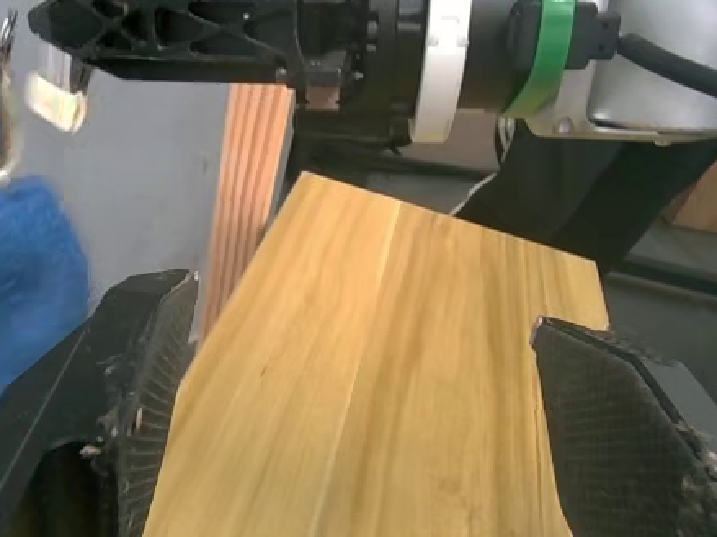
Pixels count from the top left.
The estimated distance from the surface at (593, 351) to the surface at (167, 400) is 6 cm.
distance from the surface at (654, 88) to the surface at (699, 7) is roughly 2 cm
The surface at (654, 88) has a depth from the camera of 17 cm.
